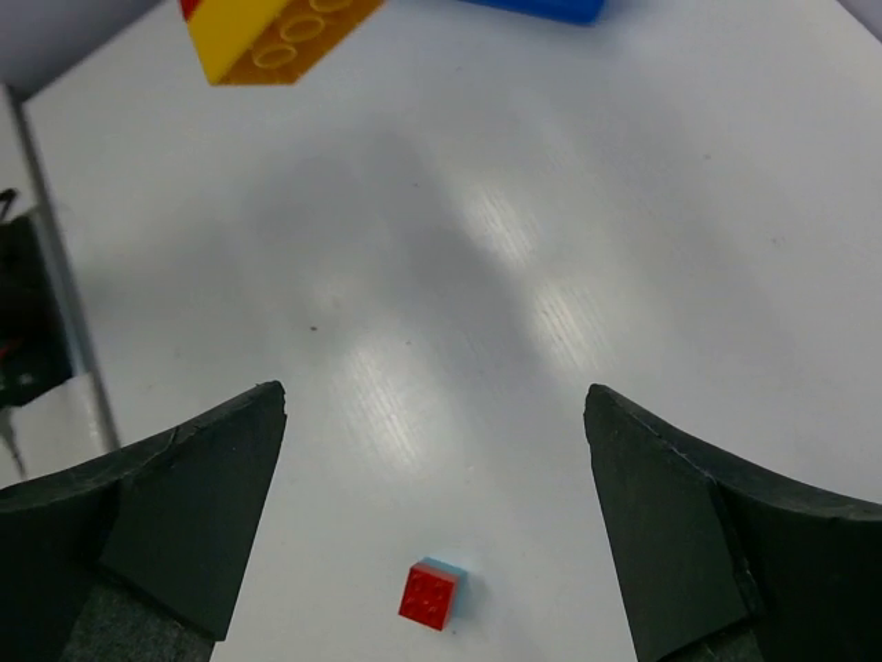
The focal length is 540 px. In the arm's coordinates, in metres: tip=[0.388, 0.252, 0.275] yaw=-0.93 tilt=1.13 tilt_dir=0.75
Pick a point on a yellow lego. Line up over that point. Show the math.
Yellow lego: pixel (252, 42)
Going straight down, the gripper lands at: (533, 436)
Error right in the picture ≈ -0.041 m
Error up in the picture ≈ 0.092 m
Picture right, in the arm's axes = (cos(yaw), sin(yaw)) = (cos(-0.93), sin(-0.93)) = (0.598, -0.802)
Picture up, in the arm's axes = (-sin(yaw), cos(yaw)) = (0.802, 0.598)
Move = error right · picture right + error up · picture up = -0.041 · (0.598, -0.802) + 0.092 · (0.802, 0.598) = (0.049, 0.088) m
Target = tip + move = (0.388, 0.252) + (0.049, 0.088) = (0.437, 0.340) m
Length of the move = √(0.049² + 0.088²) = 0.101 m
Lined up before the move (within 0.02 m)? 0.101 ≥ 0.02, so no
